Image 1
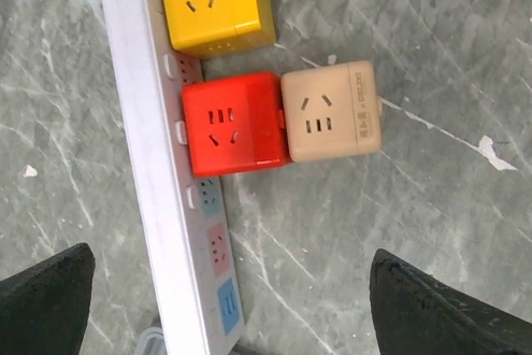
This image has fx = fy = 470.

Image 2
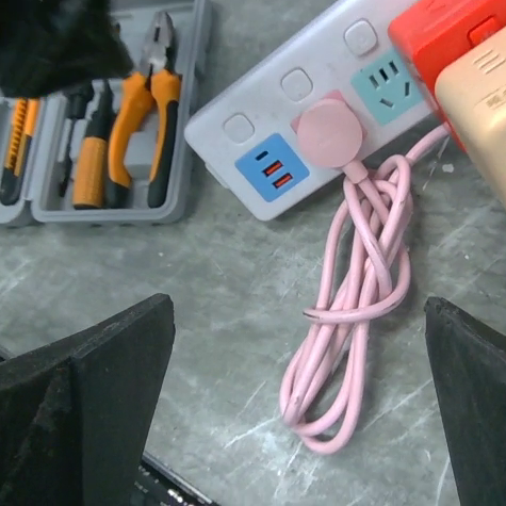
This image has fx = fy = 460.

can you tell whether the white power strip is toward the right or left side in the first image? left
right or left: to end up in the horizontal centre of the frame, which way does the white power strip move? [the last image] left
